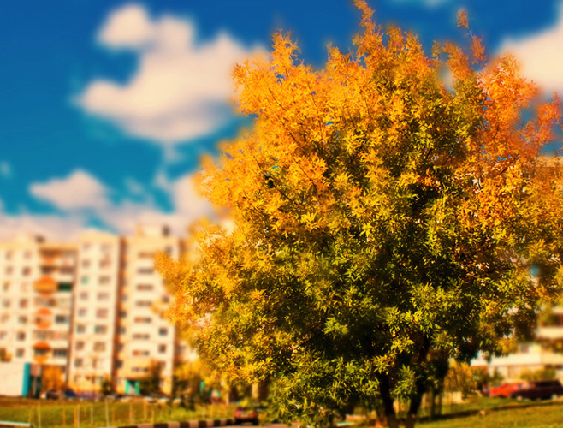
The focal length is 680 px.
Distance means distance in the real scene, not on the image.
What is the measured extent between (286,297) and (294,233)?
100 centimetres

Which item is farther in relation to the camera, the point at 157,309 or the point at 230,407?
the point at 230,407

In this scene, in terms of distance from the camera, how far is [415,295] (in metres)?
9.79

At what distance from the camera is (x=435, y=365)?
12.4 meters

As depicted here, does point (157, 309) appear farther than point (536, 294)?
Yes

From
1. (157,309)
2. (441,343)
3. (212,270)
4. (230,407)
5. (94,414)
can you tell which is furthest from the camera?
(230,407)

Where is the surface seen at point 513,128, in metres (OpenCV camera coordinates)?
(4.06, -1.49, 11.85)

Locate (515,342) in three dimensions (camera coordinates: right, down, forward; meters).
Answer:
(4.60, 2.53, 13.27)

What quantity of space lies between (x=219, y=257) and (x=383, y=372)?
11.1 feet

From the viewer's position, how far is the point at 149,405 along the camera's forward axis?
60320 mm

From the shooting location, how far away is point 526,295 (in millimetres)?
11554

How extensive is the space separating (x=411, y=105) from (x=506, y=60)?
2.16 meters

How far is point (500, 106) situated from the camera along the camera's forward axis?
1154cm

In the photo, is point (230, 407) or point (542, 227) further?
point (230, 407)

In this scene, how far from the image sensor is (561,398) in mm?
44985

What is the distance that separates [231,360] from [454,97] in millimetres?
5951

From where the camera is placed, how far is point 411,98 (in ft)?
35.8

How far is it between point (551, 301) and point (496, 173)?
8.46 feet

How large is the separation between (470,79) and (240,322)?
18.0 ft

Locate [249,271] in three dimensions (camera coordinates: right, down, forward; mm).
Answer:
(-508, 915, 10739)

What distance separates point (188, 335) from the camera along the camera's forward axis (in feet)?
45.9

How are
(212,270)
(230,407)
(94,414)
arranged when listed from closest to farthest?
(212,270)
(94,414)
(230,407)

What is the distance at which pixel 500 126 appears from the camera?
1156 cm
